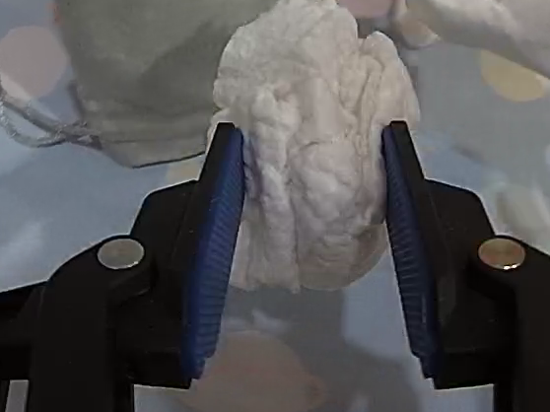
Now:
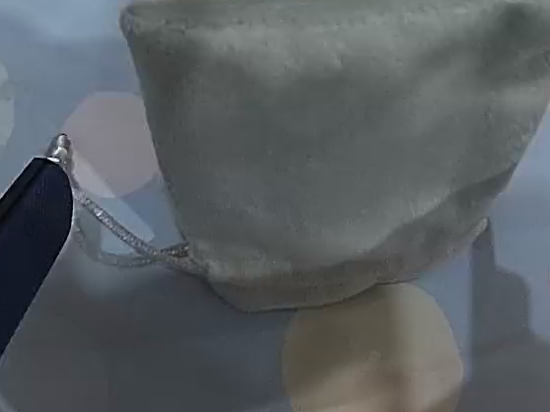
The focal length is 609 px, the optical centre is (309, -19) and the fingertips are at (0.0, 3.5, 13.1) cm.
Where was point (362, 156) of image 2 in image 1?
[179, 9]
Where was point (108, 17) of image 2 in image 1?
out of view
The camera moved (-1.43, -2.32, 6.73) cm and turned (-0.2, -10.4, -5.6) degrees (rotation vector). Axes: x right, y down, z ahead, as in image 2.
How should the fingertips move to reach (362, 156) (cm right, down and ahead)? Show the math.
Match in image 1: (179, 9)
Lens distortion: small
Without the rotation = (179, 9) rotated by (0.2, 10.4, 5.6) degrees = (289, -1)
Shift in y = -1 - 156 = -157 px
Pixels from centre = -1 - (-19) = 18 px
Depth = (focal length * move down - pixels from centre * move ahead) / shift = (609 * (-2.32) - 18 * 6.73) / (-157) = (-1412.88 - 121.14) / (-157) = -1534.02 / (-157) = 9.8 cm
Right of the camera = (x - centre x) * depth / focal length = (362 - 309) * 9.8 / 609 = 0.9 cm
Down from the camera = (y - centre y) * depth / focal length = (156 - (-19)) * 9.8 / 609 = 2.8 cm
Offset = (right, down, depth) - fingertips = (0.9, 2.8, 9.8) - (0.0, 3.5, 13.1) = (0.9, -0.7, -3.3) cm
If I closed now, would that point be between the fingertips? maybe
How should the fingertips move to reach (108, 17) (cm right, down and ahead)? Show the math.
Match in image 1: out of view, so can't triangulate
Estimated depth ~ 17.6 cm
Right of the camera ~ -6.0 cm
Down from the camera ~ 1.1 cm
Offset = (right, down, depth) - fingertips = (-6.0, 1.1, 17.6) - (0.0, 3.5, 13.1) = (-6.0, -2.4, 4.5) cm
If I closed now, would that point be between the fingertips? no
